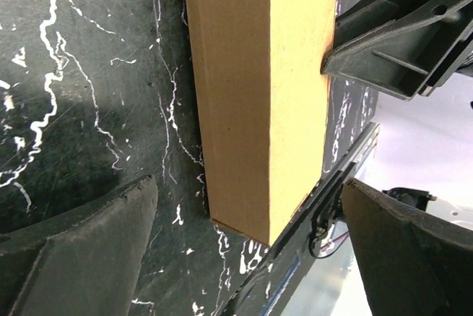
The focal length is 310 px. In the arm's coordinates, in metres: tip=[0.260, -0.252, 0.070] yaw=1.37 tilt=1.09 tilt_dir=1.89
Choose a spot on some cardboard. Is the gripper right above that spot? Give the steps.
Cardboard: pixel (260, 11)
Spot straight below the gripper: (165, 156)
Gap right in the picture ≈ 0.021 m
Gap up in the picture ≈ 0.075 m
Picture right, in the arm's axes = (cos(yaw), sin(yaw)) = (cos(1.37), sin(1.37)) = (0.199, 0.980)
Picture up, in the arm's axes = (-sin(yaw), cos(yaw)) = (-0.980, 0.199)
Move = gap right × picture right + gap up × picture up = 0.021 × (0.199, 0.980) + 0.075 × (-0.980, 0.199) = (-0.069, 0.036) m
New position = tip + move = (0.260, -0.252) + (-0.069, 0.036) = (0.191, -0.216) m
Distance to move = √((-0.069)² + 0.036²) = 0.078 m
Lined up (within 0.02 m)? 0.078 ≥ 0.02, so no
